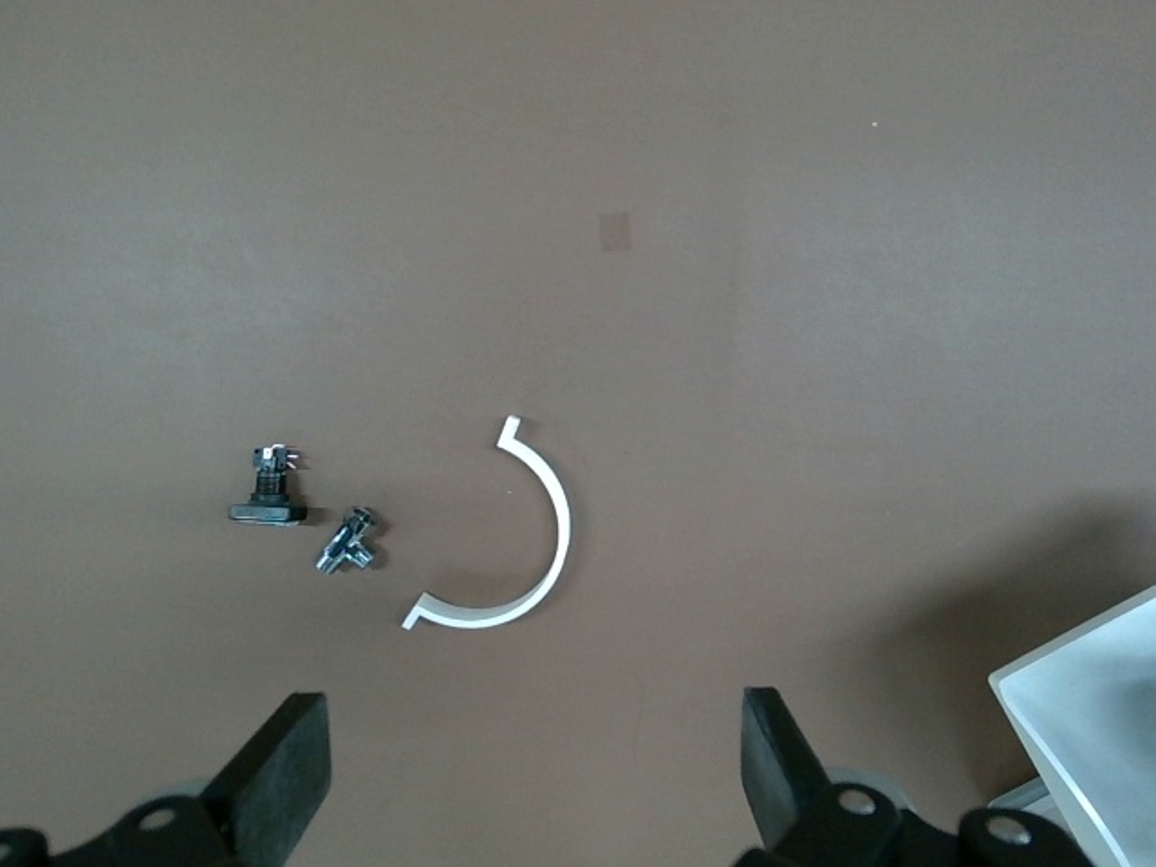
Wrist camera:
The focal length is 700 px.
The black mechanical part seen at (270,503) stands 26 mm high.
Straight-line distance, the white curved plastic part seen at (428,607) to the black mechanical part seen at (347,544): 84 mm.
